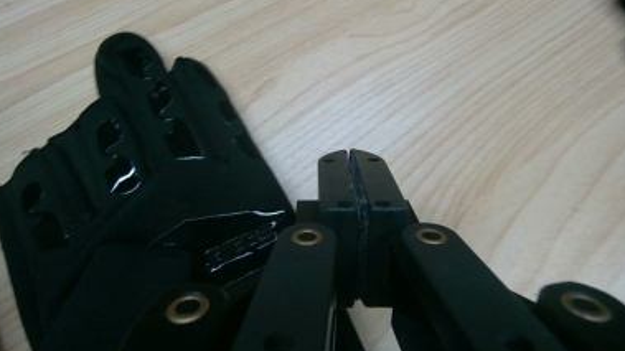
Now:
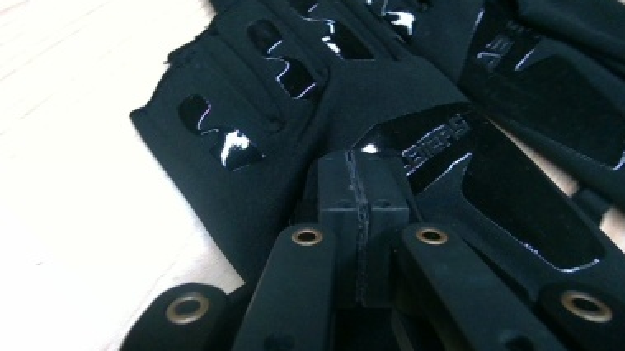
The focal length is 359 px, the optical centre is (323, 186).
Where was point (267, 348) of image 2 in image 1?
on the gripper
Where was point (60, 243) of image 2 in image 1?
hidden
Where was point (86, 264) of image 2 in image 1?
hidden
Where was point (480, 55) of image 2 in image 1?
out of view
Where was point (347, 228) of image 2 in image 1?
moved
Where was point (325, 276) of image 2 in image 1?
on the gripper
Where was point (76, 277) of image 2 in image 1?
hidden
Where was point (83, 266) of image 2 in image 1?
hidden
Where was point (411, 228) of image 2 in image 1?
on the gripper
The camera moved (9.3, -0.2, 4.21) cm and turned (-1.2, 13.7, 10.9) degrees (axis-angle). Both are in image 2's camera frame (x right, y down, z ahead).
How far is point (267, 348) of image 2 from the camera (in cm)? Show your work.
In image 1: it moves with the camera, so can't triangulate
Estimated depth ≈ 5.1 cm
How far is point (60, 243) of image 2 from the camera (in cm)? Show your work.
In image 1: hidden, so can't triangulate
Estimated depth ≈ 10.2 cm
